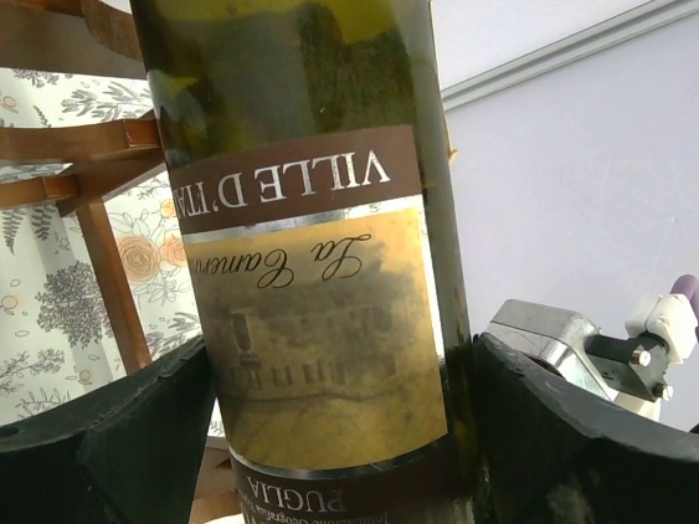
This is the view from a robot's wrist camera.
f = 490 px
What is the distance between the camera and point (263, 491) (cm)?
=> 11.9cm
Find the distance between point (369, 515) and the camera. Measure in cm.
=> 11.0cm
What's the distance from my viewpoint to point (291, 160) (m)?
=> 0.100m
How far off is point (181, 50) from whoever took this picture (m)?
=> 0.103m
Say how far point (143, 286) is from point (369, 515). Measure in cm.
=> 34.3cm
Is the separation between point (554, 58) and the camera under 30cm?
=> no
